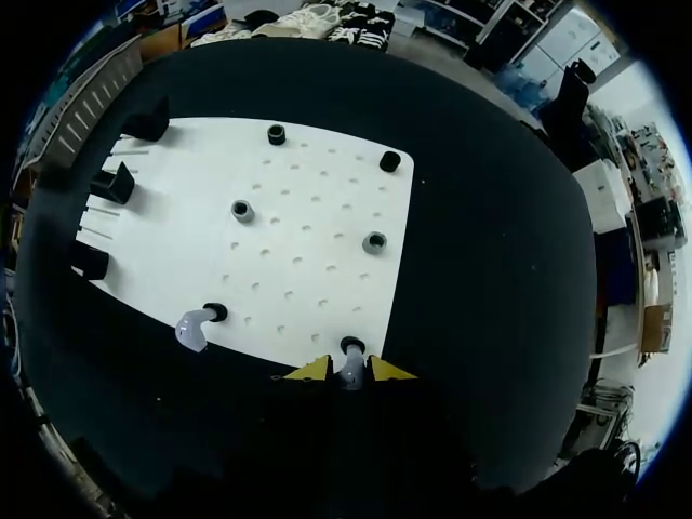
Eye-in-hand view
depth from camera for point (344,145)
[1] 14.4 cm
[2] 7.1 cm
[1]
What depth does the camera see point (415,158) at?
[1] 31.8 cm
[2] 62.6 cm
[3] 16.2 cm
[3]
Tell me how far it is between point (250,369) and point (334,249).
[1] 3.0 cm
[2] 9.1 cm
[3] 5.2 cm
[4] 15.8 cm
[2]
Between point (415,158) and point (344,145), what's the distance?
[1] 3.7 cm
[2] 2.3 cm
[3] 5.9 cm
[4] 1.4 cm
[3]
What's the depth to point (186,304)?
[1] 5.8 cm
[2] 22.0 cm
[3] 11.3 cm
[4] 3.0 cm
[3]
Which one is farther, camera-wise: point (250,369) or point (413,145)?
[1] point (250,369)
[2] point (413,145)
[2]
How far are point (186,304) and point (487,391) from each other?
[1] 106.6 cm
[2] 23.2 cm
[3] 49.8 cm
[2]
